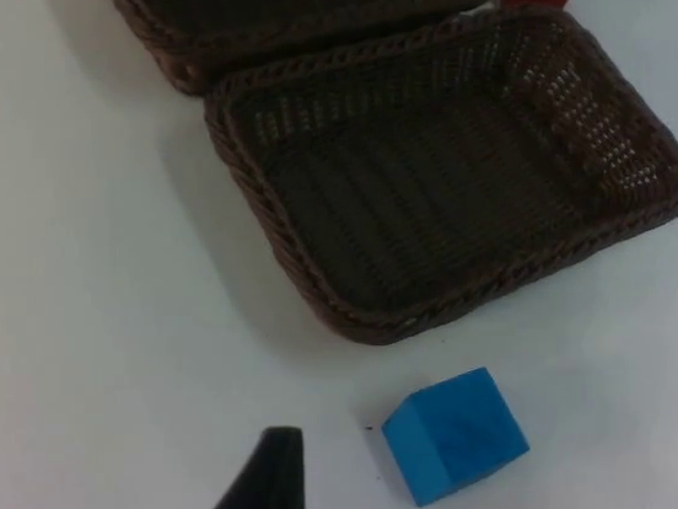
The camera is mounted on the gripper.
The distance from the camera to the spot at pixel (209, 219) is 470 millimetres.
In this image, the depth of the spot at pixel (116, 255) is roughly 441 millimetres.
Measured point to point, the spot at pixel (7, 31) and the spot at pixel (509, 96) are 359 millimetres apart.
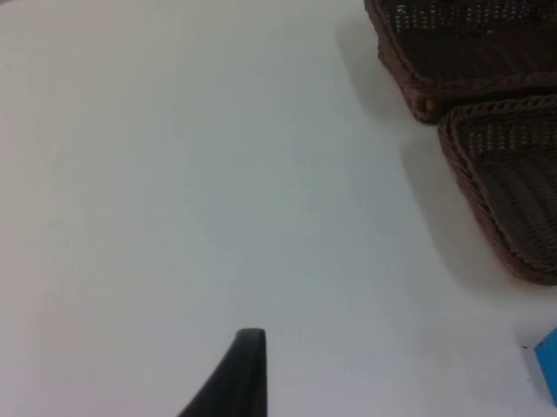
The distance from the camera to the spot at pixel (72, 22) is 675 millimetres.
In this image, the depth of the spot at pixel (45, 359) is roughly 416 millimetres.
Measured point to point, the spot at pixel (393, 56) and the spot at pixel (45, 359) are 418 millimetres apart.
